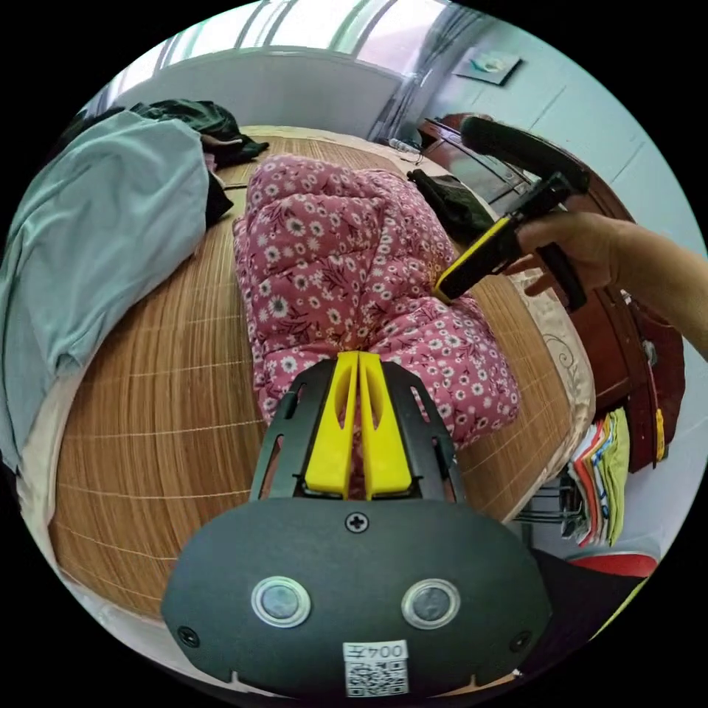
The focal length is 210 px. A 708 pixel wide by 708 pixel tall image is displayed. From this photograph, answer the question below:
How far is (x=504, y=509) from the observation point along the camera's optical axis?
22.8 cm

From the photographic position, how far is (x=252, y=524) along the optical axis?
1.67 inches

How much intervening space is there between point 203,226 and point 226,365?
0.723 feet

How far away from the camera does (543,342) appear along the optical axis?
48.5 cm

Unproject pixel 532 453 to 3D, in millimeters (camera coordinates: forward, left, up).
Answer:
(295, -347, -182)

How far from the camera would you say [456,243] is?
508mm

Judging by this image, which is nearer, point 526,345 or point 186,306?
point 186,306

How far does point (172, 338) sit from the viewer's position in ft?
0.61

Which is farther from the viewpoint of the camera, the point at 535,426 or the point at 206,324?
the point at 535,426

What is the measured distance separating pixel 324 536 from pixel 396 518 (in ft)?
0.06

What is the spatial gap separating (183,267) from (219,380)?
0.19m

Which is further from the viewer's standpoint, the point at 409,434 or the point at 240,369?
the point at 240,369

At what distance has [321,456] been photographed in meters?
0.07

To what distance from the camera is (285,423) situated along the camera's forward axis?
79mm

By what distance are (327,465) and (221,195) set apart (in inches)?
17.03

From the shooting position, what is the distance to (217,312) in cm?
21.7

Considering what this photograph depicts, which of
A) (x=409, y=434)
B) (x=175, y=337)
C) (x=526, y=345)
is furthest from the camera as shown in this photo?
(x=526, y=345)

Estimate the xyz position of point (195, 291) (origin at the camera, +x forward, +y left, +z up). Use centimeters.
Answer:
(21.6, 21.0, 9.1)

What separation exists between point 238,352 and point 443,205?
0.66 meters

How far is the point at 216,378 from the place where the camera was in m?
0.19

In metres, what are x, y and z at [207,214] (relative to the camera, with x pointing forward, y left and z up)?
(0.240, 0.246, 0.243)

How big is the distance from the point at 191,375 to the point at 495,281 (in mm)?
710

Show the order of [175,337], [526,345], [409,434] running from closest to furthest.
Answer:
[409,434]
[175,337]
[526,345]
